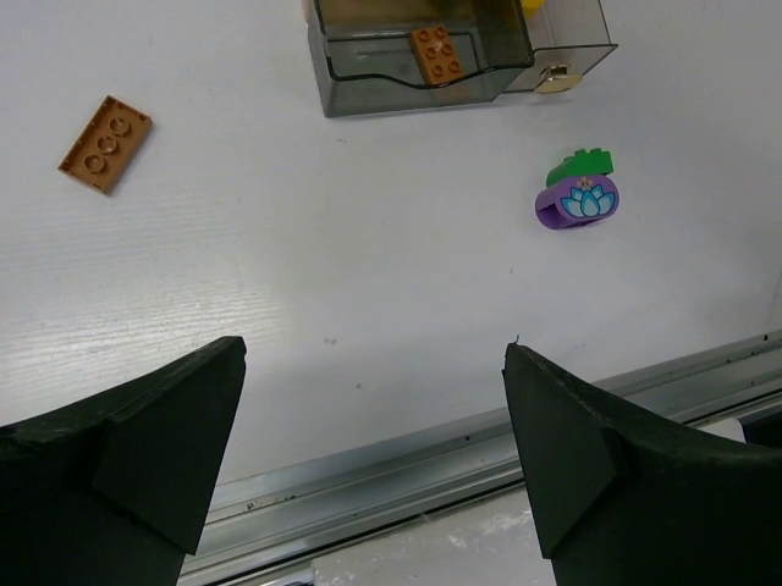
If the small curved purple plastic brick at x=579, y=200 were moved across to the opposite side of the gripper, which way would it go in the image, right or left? left
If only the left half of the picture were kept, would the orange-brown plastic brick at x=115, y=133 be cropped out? no
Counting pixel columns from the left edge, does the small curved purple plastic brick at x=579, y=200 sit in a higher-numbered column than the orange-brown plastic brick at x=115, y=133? yes
